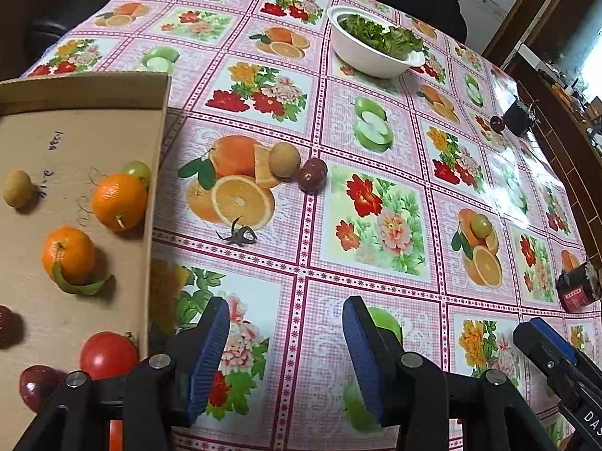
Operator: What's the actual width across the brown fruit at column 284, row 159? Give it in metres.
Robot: Approximately 0.027 m.
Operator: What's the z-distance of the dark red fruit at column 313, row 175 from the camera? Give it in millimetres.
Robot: Approximately 222 mm.
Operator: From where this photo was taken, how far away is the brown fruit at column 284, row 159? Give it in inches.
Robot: Approximately 8.6 in.
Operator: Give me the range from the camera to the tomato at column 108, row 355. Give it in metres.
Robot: Approximately 0.112 m.
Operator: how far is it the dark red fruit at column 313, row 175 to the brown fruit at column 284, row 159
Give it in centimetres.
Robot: Approximately 2.5 cm.
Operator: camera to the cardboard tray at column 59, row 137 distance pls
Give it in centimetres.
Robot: Approximately 18.8 cm.
